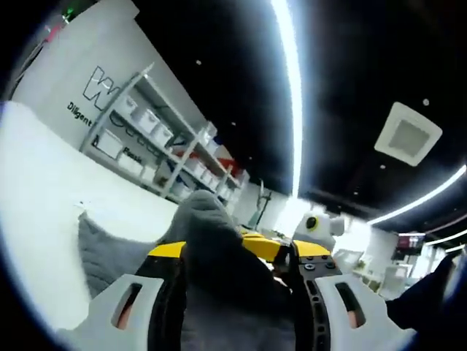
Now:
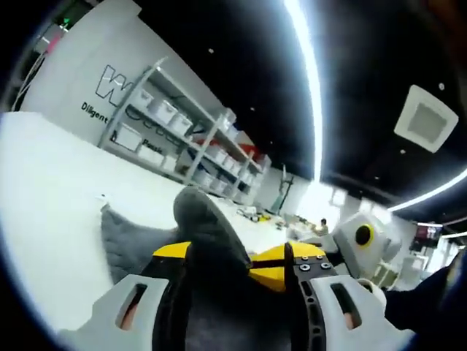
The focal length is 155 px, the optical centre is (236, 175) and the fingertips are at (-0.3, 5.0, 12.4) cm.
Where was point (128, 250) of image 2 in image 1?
[104, 259]
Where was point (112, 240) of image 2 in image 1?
[88, 249]
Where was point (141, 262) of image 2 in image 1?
[117, 271]
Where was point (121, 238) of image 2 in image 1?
[98, 247]
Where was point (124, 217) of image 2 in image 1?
[100, 227]
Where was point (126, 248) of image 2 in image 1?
[103, 258]
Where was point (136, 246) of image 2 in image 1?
[112, 256]
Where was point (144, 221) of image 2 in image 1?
[121, 232]
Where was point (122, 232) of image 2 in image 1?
[98, 241]
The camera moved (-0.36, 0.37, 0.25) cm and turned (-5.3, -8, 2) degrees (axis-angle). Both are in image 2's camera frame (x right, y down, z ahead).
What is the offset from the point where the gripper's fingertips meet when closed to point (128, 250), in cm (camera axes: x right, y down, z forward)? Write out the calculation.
Match in image 1: (104, 259)
Lens distortion: too large to triangulate
Estimated depth ≈ 14.7 cm
Right of the camera ≈ -14.0 cm
Down from the camera ≈ 9.7 cm
From the fingertips = (right, down, depth) - fingertips = (-14.0, 9.7, 14.7) - (-0.3, 5.0, 12.4) = (-13.7, 4.7, 2.3) cm
Would the fingertips close on that exact spot? no
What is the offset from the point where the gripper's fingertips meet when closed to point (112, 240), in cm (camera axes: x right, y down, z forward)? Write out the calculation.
Match in image 1: (88, 249)
Lens distortion: too large to triangulate
Estimated depth ≈ 14.0 cm
Right of the camera ≈ -16.2 cm
Down from the camera ≈ 8.5 cm
From the fingertips = (right, down, depth) - fingertips = (-16.2, 8.5, 14.0) - (-0.3, 5.0, 12.4) = (-15.9, 3.5, 1.6) cm
Would the fingertips close on that exact spot? no
